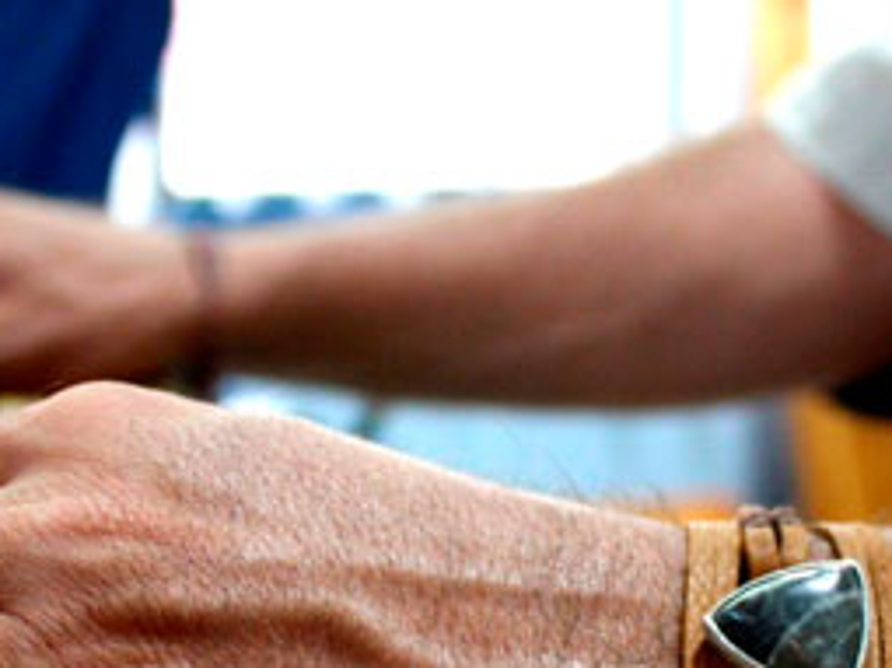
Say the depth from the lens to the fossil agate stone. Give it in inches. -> around 13.2 inches
